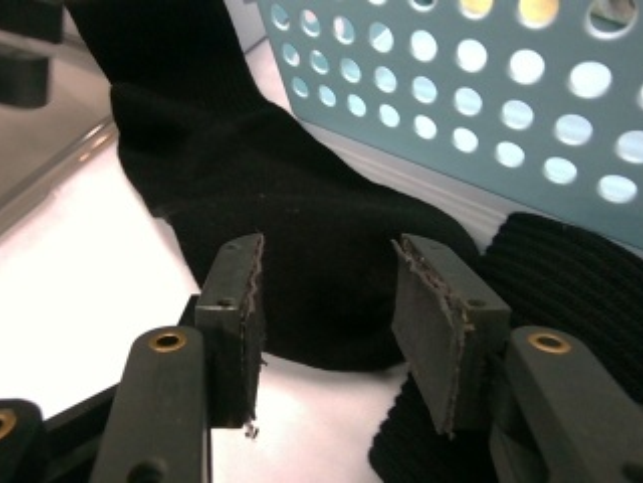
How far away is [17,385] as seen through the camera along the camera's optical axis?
0.477ft

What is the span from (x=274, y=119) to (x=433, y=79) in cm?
8.4

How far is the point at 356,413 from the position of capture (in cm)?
12.2

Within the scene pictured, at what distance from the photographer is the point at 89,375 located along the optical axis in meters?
0.142

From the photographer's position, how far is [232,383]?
7.2cm

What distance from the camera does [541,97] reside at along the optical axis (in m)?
0.119

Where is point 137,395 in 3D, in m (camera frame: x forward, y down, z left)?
(0.056, 0.020, 0.024)

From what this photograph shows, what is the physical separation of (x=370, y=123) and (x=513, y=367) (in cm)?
12.4

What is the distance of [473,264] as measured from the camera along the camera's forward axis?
12.3 cm

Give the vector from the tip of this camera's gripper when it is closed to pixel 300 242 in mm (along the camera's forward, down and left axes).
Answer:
(21, -6, 8)

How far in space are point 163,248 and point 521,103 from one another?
0.135 metres

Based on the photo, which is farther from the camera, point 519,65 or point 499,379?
point 519,65

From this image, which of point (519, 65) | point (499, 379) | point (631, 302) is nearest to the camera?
point (499, 379)

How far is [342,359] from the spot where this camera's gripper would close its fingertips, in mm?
25

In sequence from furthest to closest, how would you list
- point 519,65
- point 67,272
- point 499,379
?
point 67,272
point 519,65
point 499,379

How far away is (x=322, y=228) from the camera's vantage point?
132mm

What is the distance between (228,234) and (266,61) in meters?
0.136

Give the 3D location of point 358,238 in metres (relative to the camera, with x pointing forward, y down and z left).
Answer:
(0.126, -0.001, -0.010)

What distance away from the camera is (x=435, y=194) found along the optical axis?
0.165m

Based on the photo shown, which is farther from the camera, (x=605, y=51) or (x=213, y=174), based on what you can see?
(x=213, y=174)

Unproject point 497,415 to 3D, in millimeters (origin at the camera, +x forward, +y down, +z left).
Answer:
(72, 28, -28)

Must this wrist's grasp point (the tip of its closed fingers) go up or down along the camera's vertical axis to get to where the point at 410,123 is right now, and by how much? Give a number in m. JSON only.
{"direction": "up", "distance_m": 0.049}

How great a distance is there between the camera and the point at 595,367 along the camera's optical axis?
0.209 ft

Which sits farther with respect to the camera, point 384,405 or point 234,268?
point 384,405

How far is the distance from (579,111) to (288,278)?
0.292 feet

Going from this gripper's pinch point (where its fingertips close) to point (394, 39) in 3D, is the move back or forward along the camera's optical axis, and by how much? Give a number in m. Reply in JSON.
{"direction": "forward", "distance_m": 0.022}

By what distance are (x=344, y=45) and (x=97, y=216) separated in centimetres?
13.0
